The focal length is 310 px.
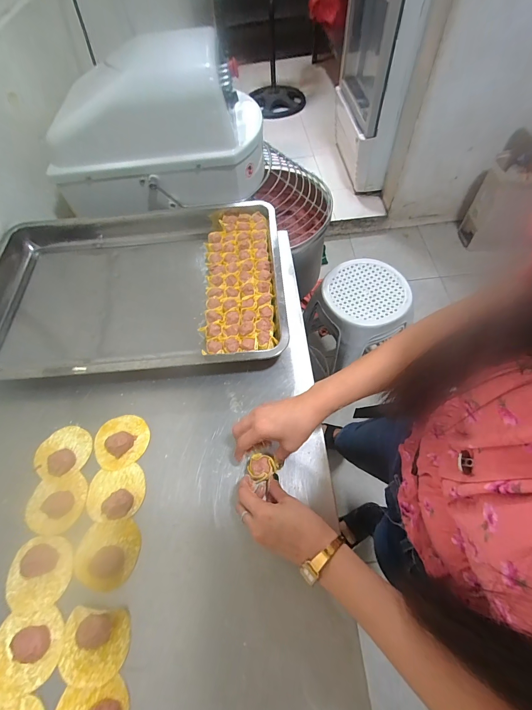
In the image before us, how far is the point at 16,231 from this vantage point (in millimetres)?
690

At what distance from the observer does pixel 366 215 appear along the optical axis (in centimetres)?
174.5

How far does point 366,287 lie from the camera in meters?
1.002

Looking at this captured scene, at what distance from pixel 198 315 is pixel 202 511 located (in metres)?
0.340

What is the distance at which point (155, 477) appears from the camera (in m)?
0.454

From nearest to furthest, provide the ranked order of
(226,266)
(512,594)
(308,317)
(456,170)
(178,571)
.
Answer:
(512,594), (178,571), (226,266), (308,317), (456,170)

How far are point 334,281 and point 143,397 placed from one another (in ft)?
2.359

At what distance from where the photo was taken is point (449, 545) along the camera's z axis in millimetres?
271

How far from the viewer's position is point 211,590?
388 millimetres

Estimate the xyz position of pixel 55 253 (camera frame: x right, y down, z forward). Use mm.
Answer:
(-483, -233, 712)

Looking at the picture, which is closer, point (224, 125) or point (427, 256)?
point (224, 125)

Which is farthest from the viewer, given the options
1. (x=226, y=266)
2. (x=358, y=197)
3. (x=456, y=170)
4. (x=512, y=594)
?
(x=358, y=197)

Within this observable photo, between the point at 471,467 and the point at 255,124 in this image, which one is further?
the point at 255,124

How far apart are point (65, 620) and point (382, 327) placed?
2.983ft

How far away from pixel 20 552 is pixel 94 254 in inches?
23.06

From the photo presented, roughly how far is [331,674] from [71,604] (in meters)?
0.317

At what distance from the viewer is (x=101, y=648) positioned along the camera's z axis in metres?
0.363

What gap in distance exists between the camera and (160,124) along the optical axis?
2.345ft

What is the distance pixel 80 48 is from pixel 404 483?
1680 mm

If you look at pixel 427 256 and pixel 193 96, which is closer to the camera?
pixel 193 96

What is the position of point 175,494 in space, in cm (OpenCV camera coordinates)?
(-12.9, 19.8, 44.1)

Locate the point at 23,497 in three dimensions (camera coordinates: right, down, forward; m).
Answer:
(-0.363, 0.213, 0.464)

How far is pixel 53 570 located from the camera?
404mm
